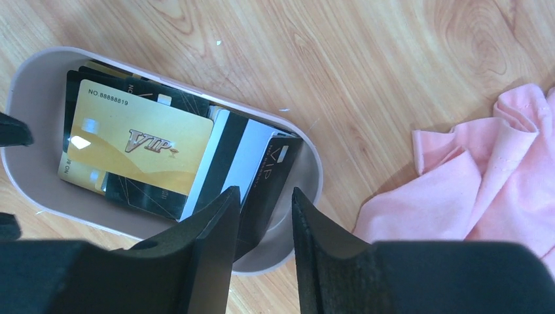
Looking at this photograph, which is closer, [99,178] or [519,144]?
[519,144]

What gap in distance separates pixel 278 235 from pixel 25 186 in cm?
16.3

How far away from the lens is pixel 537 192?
0.166 meters

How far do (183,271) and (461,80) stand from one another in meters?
0.211

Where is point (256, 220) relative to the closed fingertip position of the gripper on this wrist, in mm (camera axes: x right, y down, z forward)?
(-7, 25, 42)

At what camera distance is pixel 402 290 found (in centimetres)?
3.0

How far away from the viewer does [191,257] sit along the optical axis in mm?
69

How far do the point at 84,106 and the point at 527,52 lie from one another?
291 millimetres

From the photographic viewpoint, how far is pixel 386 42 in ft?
0.619

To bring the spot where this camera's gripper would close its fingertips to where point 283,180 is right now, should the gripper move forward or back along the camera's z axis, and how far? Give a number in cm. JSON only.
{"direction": "forward", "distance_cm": 4.7}

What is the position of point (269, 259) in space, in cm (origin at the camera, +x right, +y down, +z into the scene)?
(-0.4, 6.7, 18.2)

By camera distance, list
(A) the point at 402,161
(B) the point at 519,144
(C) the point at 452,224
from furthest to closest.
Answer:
(A) the point at 402,161 → (C) the point at 452,224 → (B) the point at 519,144

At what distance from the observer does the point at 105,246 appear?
0.224 m

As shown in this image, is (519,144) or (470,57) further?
(470,57)

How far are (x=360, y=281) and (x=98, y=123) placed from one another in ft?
0.625

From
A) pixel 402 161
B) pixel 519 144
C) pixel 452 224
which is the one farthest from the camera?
pixel 402 161

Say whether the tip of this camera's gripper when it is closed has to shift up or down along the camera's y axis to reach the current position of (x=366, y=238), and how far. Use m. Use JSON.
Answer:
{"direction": "down", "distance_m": 0.039}

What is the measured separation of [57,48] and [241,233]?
15.3 centimetres

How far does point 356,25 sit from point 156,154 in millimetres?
157

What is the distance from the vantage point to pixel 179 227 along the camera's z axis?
3.56 inches

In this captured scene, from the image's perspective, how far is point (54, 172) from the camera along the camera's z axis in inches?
7.37

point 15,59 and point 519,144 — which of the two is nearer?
point 519,144

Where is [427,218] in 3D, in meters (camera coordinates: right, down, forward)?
(0.101, 0.042, 0.186)

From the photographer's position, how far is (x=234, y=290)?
0.227 m

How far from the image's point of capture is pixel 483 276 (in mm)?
31

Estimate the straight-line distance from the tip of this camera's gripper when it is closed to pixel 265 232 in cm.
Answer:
6.6

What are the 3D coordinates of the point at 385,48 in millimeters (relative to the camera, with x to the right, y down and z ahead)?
(75, -72, 189)
